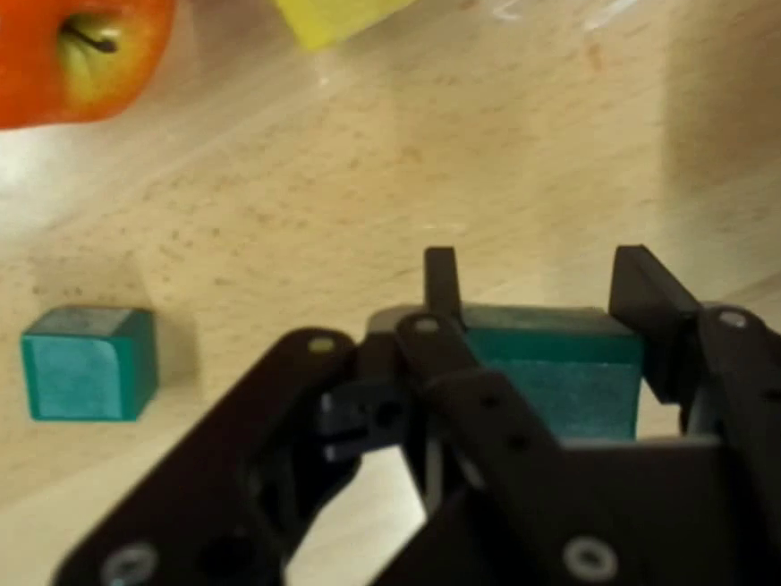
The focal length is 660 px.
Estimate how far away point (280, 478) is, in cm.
9.3
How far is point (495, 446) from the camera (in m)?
0.084
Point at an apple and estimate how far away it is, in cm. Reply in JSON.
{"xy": [17, 28], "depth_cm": 14.1}
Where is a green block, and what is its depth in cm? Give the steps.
Pixel: (89, 343)
Edges: (89, 307), (89, 420)
Apparent size = 420 − 307 = 113 px
Actual size ≈ 3.8 cm
Distance = focal length × actual size / apparent size = 660 × 3.8 / 113 = 22.2 cm
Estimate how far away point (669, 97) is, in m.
0.224
